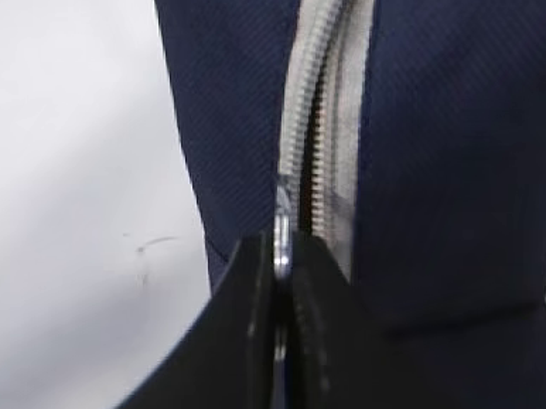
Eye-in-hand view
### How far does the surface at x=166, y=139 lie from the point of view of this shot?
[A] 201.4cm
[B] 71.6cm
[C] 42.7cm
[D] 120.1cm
[C] 42.7cm

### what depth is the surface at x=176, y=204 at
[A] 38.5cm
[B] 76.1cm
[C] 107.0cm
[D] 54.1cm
[A] 38.5cm

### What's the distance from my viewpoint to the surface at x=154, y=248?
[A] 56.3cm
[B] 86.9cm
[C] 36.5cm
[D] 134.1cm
[C] 36.5cm

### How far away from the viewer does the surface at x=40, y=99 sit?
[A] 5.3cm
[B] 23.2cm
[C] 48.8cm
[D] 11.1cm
[C] 48.8cm

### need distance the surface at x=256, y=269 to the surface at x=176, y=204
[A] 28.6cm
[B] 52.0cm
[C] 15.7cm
[A] 28.6cm

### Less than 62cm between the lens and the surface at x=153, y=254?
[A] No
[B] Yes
[B] Yes

